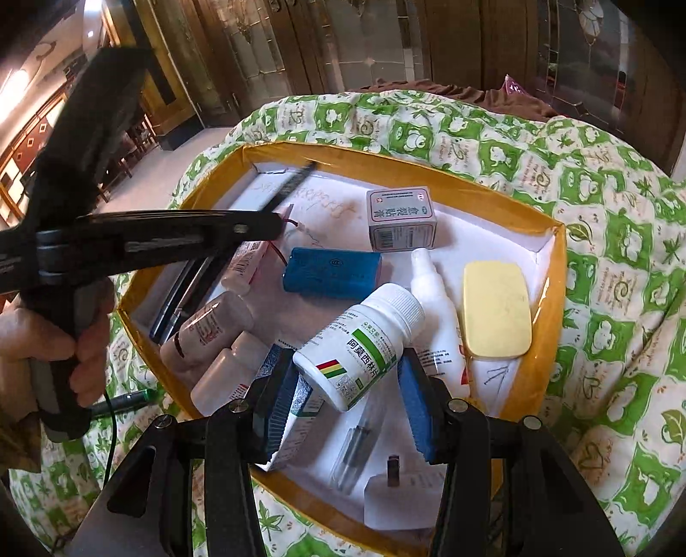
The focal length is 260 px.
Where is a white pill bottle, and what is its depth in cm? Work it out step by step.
Pixel: (363, 343)
Endpoints: (338, 317), (390, 369)
Apparent size = sqrt((390 - 338)**2 + (369 - 317)**2) = 74 px
True size ~ 3.1 cm
Distance = focal length * true size / apparent size = 260 * 3.1 / 74 = 10.9 cm
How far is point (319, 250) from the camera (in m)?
0.185
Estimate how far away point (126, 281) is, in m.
0.240
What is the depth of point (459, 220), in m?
0.191
